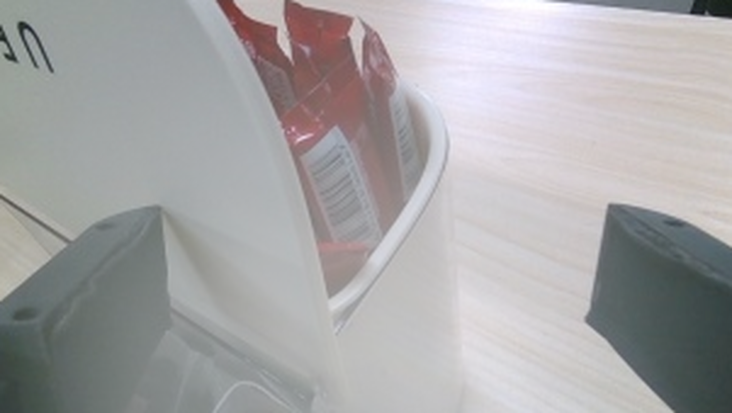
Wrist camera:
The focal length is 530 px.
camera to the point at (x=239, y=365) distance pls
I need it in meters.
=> 0.123
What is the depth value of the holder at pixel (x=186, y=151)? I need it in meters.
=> 0.083
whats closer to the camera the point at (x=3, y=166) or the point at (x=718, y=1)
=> point at (x=3, y=166)
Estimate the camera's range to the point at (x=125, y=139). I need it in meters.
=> 0.081
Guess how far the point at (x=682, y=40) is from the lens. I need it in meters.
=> 0.354
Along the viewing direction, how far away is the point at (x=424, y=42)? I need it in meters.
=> 0.413
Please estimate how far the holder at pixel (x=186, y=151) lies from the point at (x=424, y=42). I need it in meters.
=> 0.359
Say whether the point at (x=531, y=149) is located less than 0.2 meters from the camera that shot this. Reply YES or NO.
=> NO.
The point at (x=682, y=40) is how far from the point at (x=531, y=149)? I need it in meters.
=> 0.141
